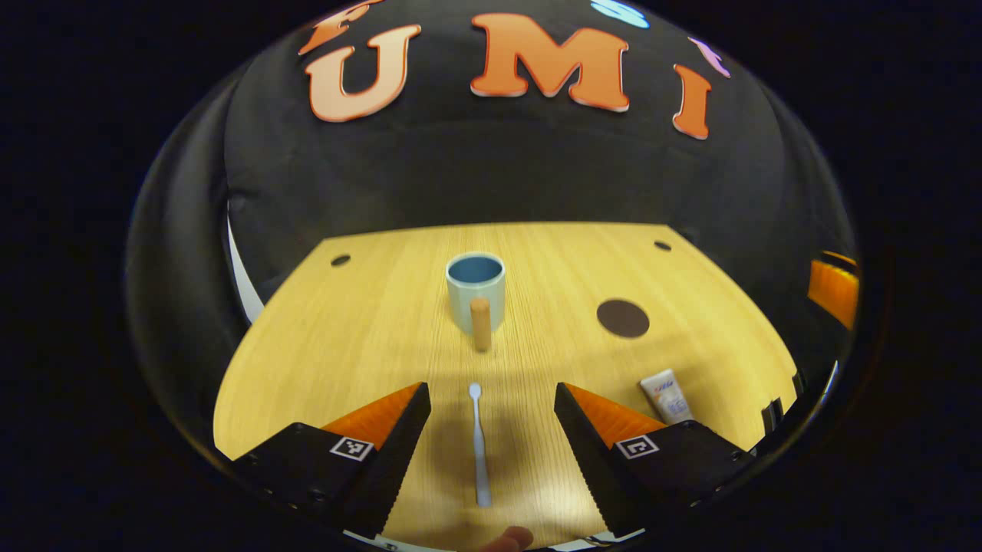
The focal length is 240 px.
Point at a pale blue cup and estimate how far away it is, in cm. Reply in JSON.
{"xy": [476, 269], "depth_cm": 34.5}
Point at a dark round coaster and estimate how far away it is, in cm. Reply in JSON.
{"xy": [622, 317], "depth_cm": 33.6}
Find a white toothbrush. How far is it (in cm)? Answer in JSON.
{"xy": [476, 388], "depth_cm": 25.4}
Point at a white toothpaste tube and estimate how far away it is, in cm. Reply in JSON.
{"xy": [660, 386], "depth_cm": 21.7}
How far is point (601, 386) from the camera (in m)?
0.246
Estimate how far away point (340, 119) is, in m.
0.379
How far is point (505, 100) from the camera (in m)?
0.397
